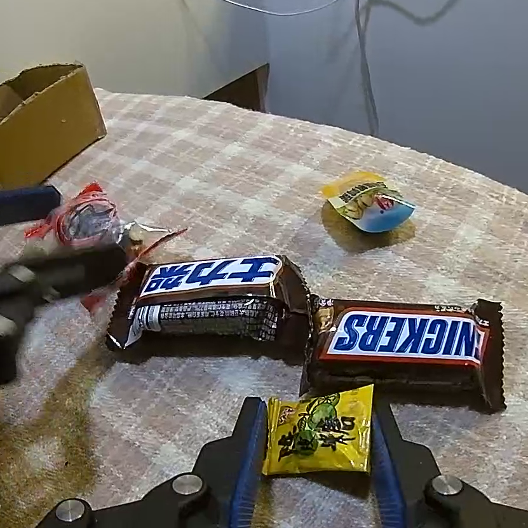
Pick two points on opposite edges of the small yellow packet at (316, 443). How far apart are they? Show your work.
Real size ~ 2.3 cm
Edges: (315, 397), (318, 472)
Apparent size = sqrt((318 - 315)**2 + (472 - 397)**2) = 75 px
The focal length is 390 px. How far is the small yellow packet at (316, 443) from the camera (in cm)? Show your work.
Distance = focal length * real size / apparent size = 390 * 2.3 / 75 = 12.0 cm
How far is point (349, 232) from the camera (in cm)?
17.8
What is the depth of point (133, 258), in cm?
15.2
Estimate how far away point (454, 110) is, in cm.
52.9
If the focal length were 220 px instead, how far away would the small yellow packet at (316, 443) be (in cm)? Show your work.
Distance = focal length * real size / apparent size = 220 * 2.3 / 75 = 6.7 cm
